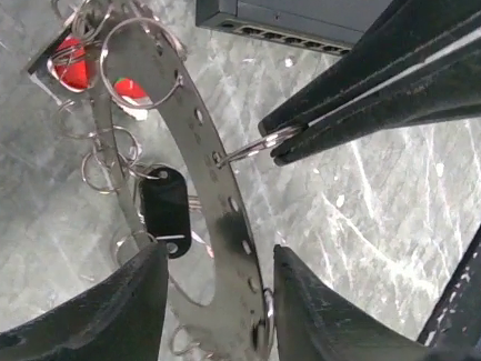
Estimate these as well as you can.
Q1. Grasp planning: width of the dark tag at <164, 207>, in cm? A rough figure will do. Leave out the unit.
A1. 2

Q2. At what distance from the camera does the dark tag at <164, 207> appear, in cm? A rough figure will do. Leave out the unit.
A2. 24

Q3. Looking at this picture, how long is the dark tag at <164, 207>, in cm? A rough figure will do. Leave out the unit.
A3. 5

